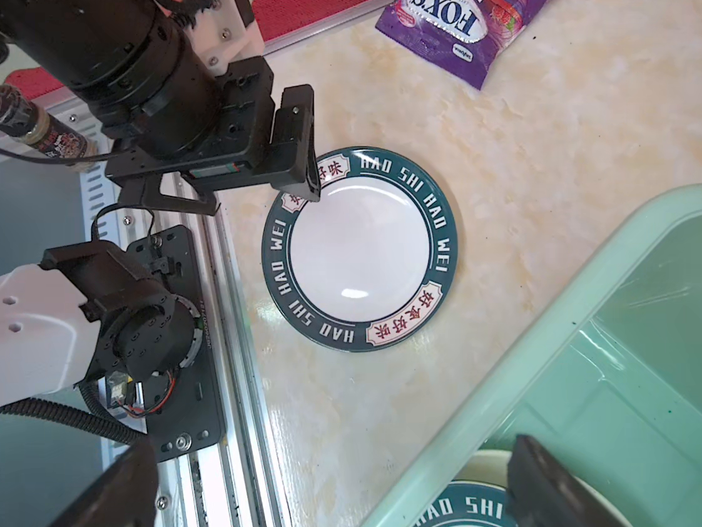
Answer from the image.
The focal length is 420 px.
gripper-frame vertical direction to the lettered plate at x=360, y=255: down
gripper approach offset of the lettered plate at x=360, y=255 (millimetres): 281
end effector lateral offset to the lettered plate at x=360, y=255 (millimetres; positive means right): 29
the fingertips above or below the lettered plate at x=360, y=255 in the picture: below
